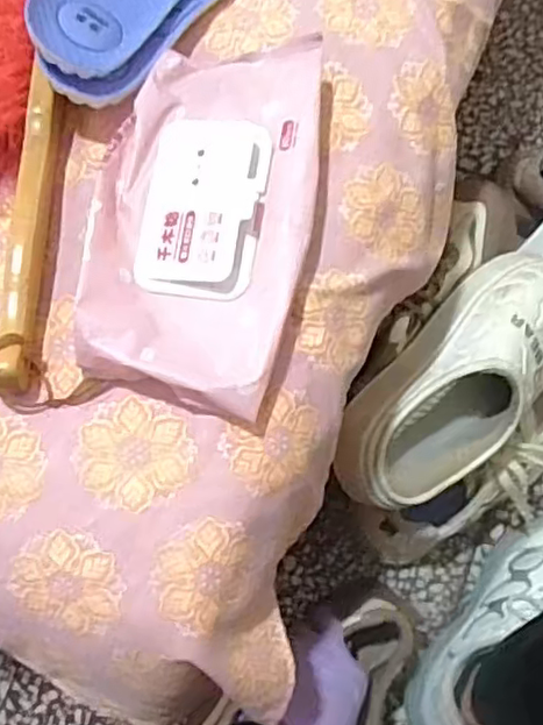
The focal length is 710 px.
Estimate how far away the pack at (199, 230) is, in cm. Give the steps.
Edges: (320, 39), (214, 413)
Actual span ~ 20.6 cm
Span in the image = sqrt((320 - 214)**2 + (413 - 39)**2) = 389 px
Distance = focal length * actual span / span in the image = 710 * 20.6 / 389 = 37.6 cm
